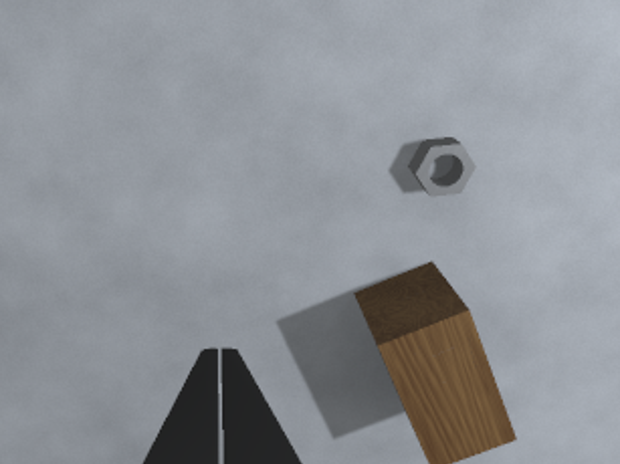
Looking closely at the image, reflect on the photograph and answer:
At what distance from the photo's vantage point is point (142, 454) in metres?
0.29

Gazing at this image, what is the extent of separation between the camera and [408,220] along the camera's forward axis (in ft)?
0.88

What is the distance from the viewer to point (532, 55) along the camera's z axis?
25.0 cm

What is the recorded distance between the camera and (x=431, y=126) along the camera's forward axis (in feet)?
0.84

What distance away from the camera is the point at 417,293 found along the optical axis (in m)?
0.26

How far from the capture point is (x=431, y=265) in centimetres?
27.4

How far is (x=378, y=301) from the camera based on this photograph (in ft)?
0.87

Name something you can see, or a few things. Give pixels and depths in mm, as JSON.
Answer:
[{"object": "block", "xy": [437, 364], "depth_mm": 247}, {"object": "nut", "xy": [453, 176], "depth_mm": 258}]

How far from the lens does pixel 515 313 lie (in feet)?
0.96
